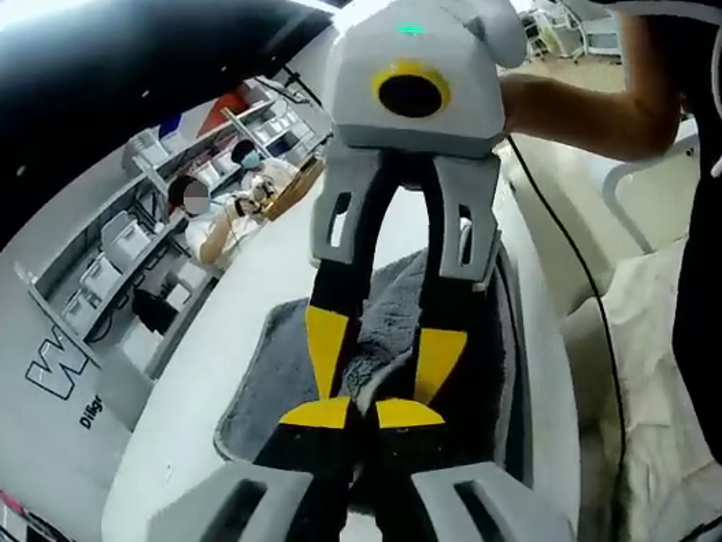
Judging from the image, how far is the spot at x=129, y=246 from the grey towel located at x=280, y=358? I'd say 2.21 meters.
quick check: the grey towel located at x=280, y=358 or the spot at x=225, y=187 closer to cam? Pretty sure it's the grey towel located at x=280, y=358.
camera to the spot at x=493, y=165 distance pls Looks like 0.13 meters.
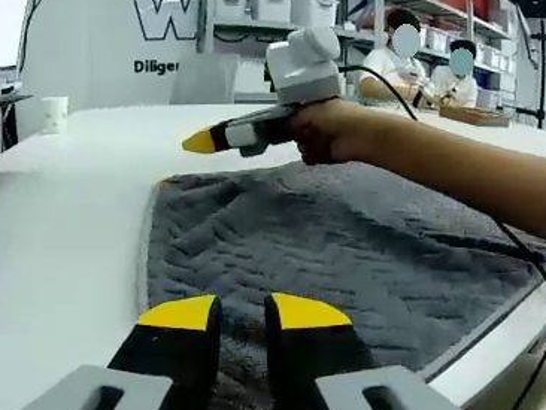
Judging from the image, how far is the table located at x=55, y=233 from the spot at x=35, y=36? I'd say 2.68 meters.
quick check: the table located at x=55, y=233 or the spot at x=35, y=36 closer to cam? Pretty sure it's the table located at x=55, y=233.
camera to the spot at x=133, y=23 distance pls Looks like 2.23 meters.
